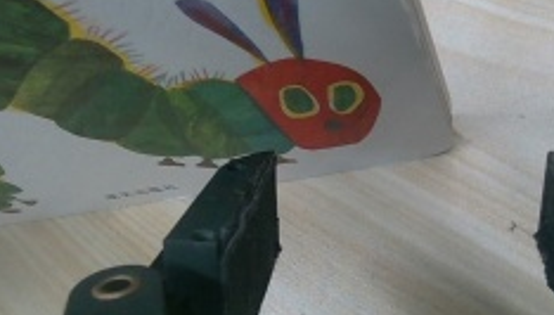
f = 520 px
<question>Report the point-to-point distance between the spot at (517, 34) and the spot at (550, 5). Measure in m. Format: JSON</question>
<answer>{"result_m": 0.013}</answer>
<question>camera-to-spot at (15, 209) minus camera-to-spot at (517, 34) in m? Format: JSON</question>
<answer>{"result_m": 0.045}</answer>
<question>Out of the spot at (5, 235) and the spot at (481, 13), which is closer in? Format: JSON</question>
<answer>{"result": "spot at (481, 13)"}</answer>
<question>Estimate the camera's range to the spot at (550, 5). Measure in m. Format: JSON</question>
<answer>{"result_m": 0.142}</answer>
<question>What's the 3D distance the spot at (15, 209) to the spot at (263, 190) in m? Format: JSON</question>
<answer>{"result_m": 0.130}</answer>
<question>Compute the depth of the spot at (62, 304) in camera coordinates. Measure in m. Format: JSON</question>
<answer>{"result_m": 0.180}</answer>
